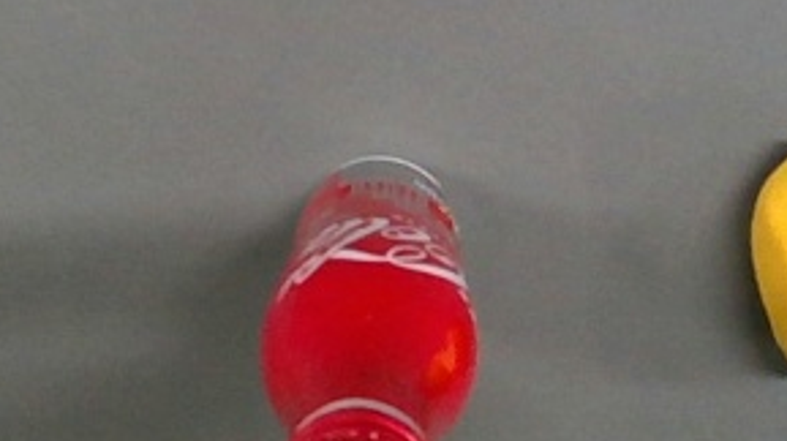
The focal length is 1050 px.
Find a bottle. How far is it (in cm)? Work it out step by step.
Position in the image: (371, 325)
Edges: (265, 374), (472, 374)
Size in the image = 472 - 265 = 207 px
Actual size ~ 4.4 cm
Depth = focal length * actual size / size in the image = 1050 * 4.4 / 207 = 22.3 cm
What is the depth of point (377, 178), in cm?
32.5
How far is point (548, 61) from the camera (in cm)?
34.6
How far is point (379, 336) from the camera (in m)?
0.21
